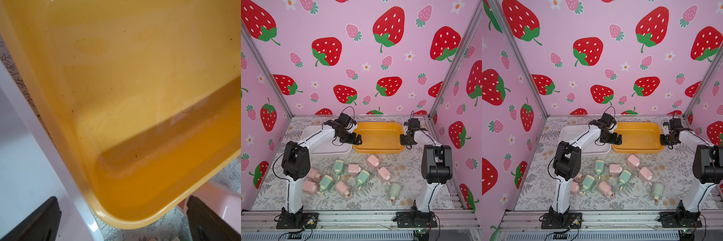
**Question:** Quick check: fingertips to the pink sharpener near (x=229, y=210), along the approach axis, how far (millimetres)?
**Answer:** 36

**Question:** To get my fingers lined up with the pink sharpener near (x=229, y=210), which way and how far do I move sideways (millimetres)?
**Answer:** right by 125

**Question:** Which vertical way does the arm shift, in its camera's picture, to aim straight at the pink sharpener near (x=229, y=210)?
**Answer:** down

